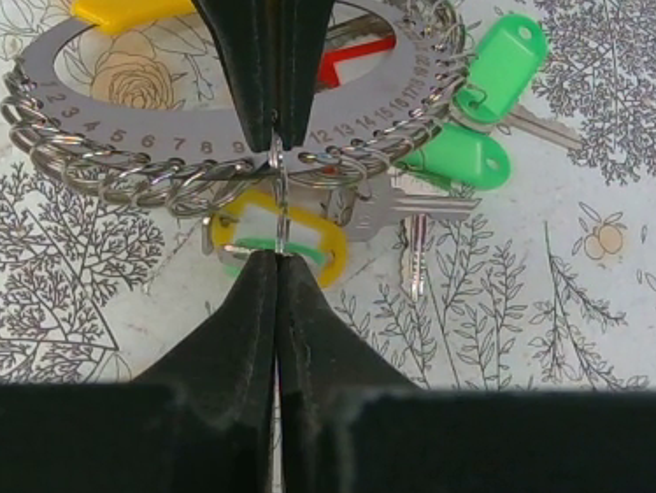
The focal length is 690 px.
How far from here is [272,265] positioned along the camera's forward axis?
138 mm

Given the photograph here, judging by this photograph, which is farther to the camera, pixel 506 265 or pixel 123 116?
pixel 506 265

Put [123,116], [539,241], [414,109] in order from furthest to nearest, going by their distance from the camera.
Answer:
[539,241] → [414,109] → [123,116]

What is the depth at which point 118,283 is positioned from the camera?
0.202 metres

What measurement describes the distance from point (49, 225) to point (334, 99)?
3.62 inches

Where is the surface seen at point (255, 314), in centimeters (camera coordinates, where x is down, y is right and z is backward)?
(1.0, -1.1, -10.7)

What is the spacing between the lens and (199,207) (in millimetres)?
168

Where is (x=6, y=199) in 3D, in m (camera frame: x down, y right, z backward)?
(-0.014, -0.096, -0.197)

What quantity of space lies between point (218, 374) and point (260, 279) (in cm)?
4.3

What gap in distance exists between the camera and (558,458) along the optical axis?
0.034 meters

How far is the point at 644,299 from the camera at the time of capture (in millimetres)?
247

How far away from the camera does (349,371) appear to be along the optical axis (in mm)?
87

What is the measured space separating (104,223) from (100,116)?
5.0 cm

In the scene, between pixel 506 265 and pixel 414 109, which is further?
pixel 506 265

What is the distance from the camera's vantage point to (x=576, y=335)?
0.781ft

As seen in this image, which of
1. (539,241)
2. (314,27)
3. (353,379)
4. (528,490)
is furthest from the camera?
(539,241)

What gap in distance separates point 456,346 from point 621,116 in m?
0.109

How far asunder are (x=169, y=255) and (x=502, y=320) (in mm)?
110

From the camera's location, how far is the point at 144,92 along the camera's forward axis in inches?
8.38

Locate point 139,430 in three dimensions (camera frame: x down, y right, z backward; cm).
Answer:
(0.9, -0.9, -3.3)

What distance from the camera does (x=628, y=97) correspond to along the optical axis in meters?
0.259

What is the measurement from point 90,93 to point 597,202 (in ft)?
0.581

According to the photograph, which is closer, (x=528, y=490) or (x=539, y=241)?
(x=528, y=490)
